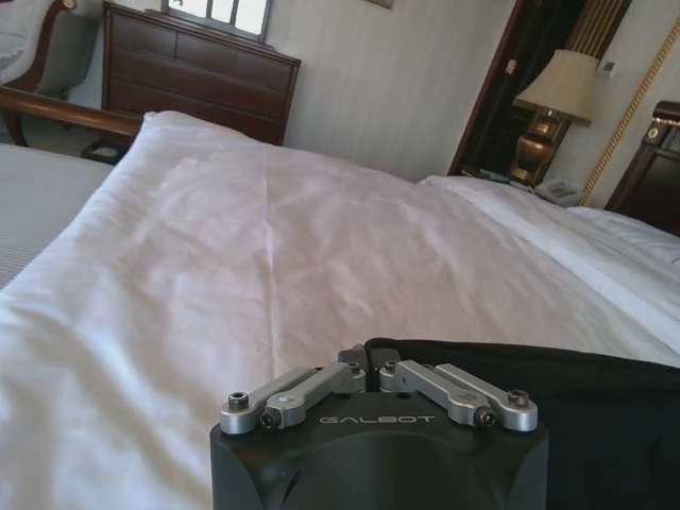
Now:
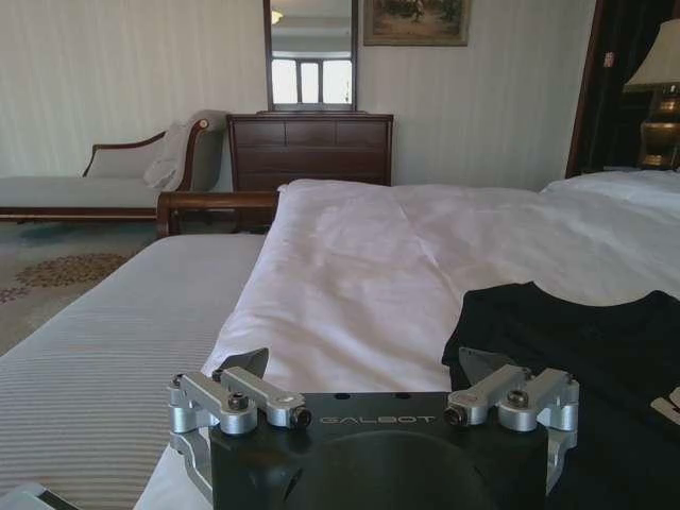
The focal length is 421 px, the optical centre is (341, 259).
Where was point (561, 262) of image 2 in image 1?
[399, 281]
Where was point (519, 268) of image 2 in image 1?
[355, 282]
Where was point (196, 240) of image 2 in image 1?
[20, 156]
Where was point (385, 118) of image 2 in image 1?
[291, 61]
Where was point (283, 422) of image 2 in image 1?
moved
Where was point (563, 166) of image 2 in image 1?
[451, 155]
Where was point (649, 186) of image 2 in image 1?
[505, 205]
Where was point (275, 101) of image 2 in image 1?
[171, 4]
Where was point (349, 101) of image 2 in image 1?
[258, 30]
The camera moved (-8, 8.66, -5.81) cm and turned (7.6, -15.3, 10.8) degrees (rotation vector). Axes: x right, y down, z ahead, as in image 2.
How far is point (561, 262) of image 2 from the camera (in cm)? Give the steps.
Match in image 1: (399, 281)
Lens distortion: small
Without the rotation = (399, 281) rotated by (-7.6, 15.3, -10.8) degrees = (531, 318)
Parallax in y = 318 − 262 = 56 px
Pixels from centre = 318 − 259 = 59 px
Depth = (focal length × move down − pixels from centre × move ahead) ÷ parallax = (421 × 8.66 − 59 × (-5.81)) ÷ 56 = (3645.86 − (-342.79)) ÷ 56 = 3988.65 ÷ 56 = 71.2 cm
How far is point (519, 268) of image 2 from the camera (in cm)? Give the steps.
Match in image 1: (355, 282)
Lens distortion: small
Without the rotation = (355, 282) rotated by (-7.6, 15.3, -10.8) degrees = (482, 327)
Parallax in y = 327 − 268 = 59 px
Pixels from centre = 327 − 259 = 68 px
Depth = (focal length × move down − pixels from centre × move ahead) ÷ parallax = (421 × 8.66 − 68 × (-5.81)) ÷ 59 = (3645.86 − (-395.08)) ÷ 59 = 4040.94 ÷ 59 = 68.5 cm
